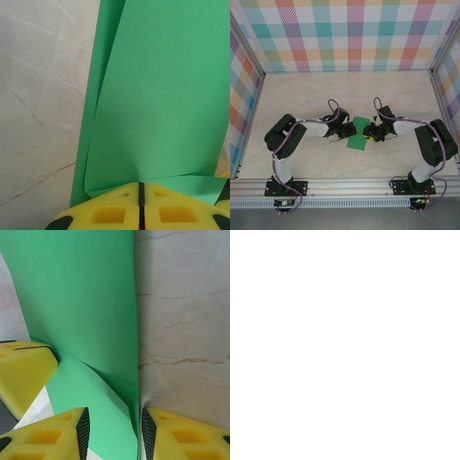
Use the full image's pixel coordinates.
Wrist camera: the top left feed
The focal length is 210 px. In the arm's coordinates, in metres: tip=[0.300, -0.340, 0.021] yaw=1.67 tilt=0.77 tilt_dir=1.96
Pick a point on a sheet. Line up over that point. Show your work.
Sheet: at (174, 83)
Going straight down, the gripper lands at: (138, 191)
Error right in the picture ≈ 0.020 m
Error up in the picture ≈ 0.048 m
Picture right, in the arm's axes = (cos(yaw), sin(yaw)) = (cos(1.67), sin(1.67)) = (-0.099, 0.995)
Picture up, in the arm's axes = (-sin(yaw), cos(yaw)) = (-0.995, -0.099)
Move = error right * picture right + error up * picture up = 0.020 * (-0.099, 0.995) + 0.048 * (-0.995, -0.099) = (-0.050, 0.015) m
New position = tip + move = (0.300, -0.340) + (-0.050, 0.015) = (0.250, -0.325) m
Distance to move = sqrt((-0.050)^2 + 0.015^2) = 0.052 m
Lined up before the move (within 0.02 m)? 0.052 >= 0.02, so no
